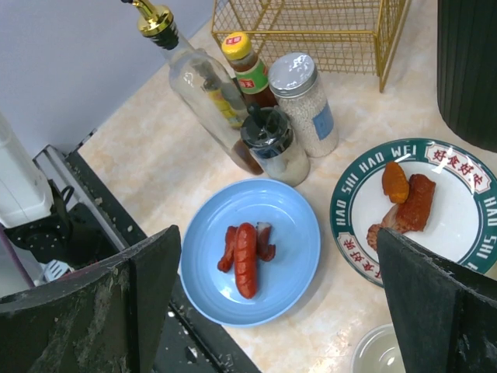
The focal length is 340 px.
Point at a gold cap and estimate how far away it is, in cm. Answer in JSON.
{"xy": [237, 46], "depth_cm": 36.8}
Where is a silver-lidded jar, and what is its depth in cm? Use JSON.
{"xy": [294, 79], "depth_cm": 37.6}
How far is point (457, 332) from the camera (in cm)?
8.1
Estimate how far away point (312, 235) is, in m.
0.429
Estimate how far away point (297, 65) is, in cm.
38.3
